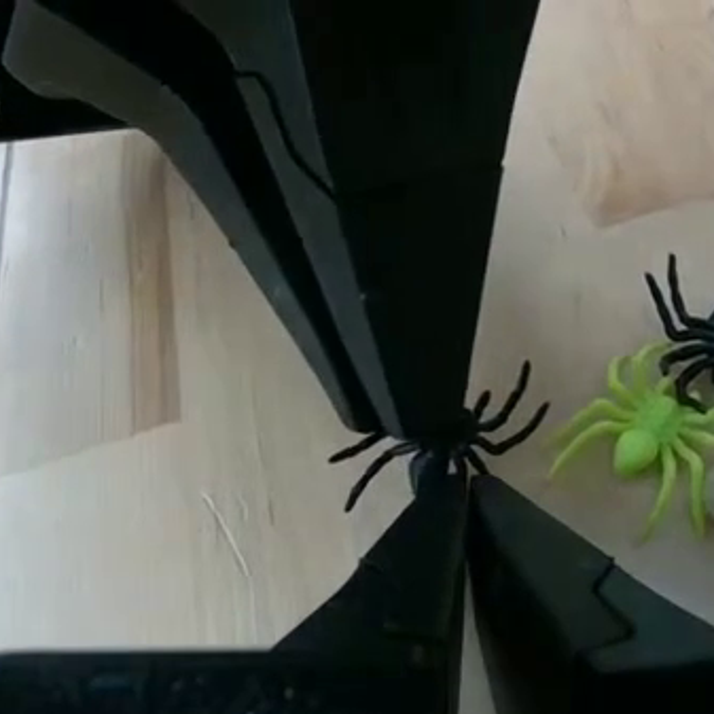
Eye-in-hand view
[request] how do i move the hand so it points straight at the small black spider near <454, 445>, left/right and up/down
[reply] 3 mm left, 11 mm up
